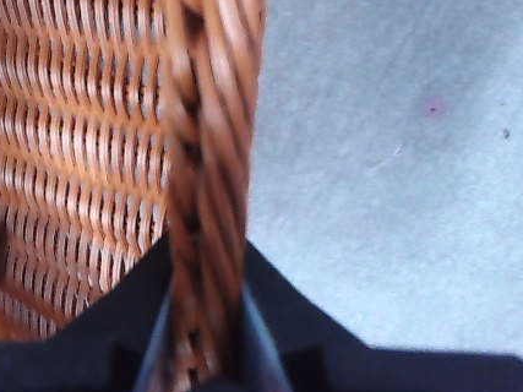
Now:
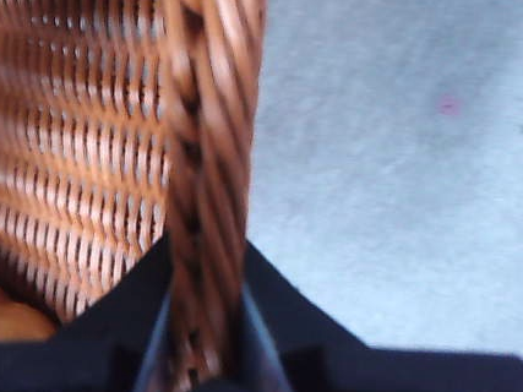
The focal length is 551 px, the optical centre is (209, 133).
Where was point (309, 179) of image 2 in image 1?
[294, 179]
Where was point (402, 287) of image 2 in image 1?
[384, 287]
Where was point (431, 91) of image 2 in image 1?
[417, 94]
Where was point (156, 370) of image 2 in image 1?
on the gripper
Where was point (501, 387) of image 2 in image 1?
on the gripper
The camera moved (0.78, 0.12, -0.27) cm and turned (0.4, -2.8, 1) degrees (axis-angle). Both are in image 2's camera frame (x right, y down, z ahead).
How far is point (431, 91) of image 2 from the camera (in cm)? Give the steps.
In image 1: (417, 94)
Lens distortion: small
With the camera's turn undone = (417, 94) rotated by (-0.4, 2.8, -1) degrees = (448, 93)
Shift in x = 448 − 431 = 17 px
Pixels from centre = 448 − 209 = 239 px
Depth = (focal length × move right − pixels from centre × move ahead) ÷ shift = (551 × 0.78 − 239 × (-0.27)) ÷ 17 = (429.78 − (-64.53)) ÷ 17 = 494.31 ÷ 17 = 29.1 cm
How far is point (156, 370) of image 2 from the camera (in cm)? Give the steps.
In image 1: it moves with the camera, so can't triangulate
Estimated depth ≈ 8.3 cm
